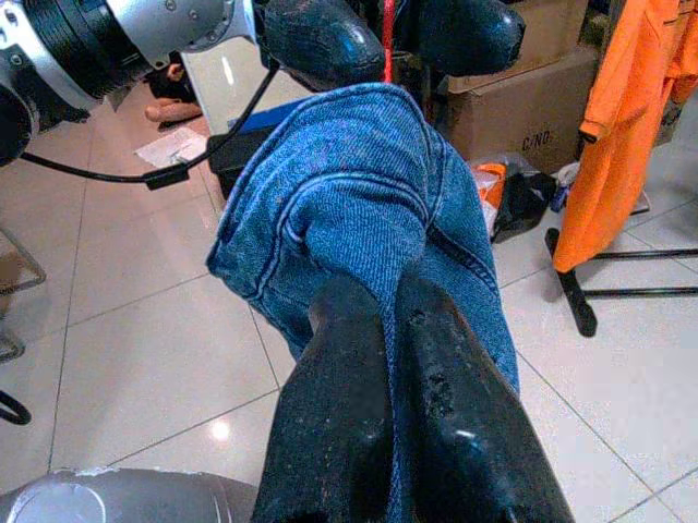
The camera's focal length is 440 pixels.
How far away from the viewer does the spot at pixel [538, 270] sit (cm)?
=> 121.0 centimetres
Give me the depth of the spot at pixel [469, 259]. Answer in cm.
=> 14.7 centimetres
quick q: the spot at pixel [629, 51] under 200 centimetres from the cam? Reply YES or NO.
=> YES
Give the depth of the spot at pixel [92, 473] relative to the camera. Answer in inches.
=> 12.5 inches
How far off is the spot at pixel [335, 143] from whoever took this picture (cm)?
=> 11.3 centimetres
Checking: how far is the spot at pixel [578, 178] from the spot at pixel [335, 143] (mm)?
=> 943 millimetres
